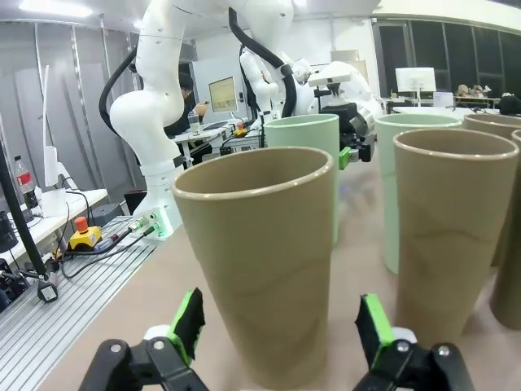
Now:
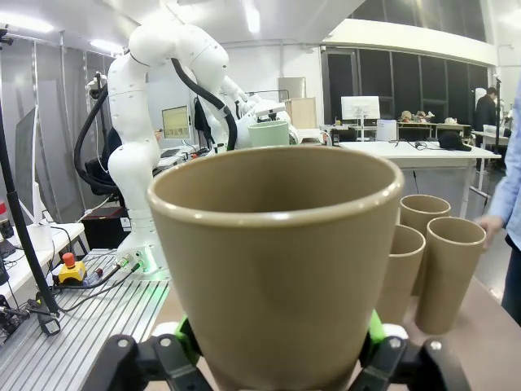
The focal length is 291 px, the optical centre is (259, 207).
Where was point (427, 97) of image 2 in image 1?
[483, 71]
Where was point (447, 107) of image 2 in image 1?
[503, 81]
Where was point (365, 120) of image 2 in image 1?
[422, 93]
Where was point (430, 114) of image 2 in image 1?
[487, 88]
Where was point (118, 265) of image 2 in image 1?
[129, 228]
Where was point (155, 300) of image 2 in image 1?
hidden
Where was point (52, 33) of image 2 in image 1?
[91, 17]
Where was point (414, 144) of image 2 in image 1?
[473, 109]
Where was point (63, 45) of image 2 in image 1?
[104, 27]
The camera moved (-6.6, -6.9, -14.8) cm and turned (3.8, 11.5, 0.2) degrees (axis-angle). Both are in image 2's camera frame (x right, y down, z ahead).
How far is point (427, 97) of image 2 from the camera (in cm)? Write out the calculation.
Match in image 1: (483, 71)
Lens distortion: too large to triangulate
Depth by eye ~ 529.2 cm
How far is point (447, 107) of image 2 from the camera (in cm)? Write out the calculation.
Match in image 1: (503, 81)
Lens distortion: too large to triangulate
Depth by eye ~ 520.8 cm
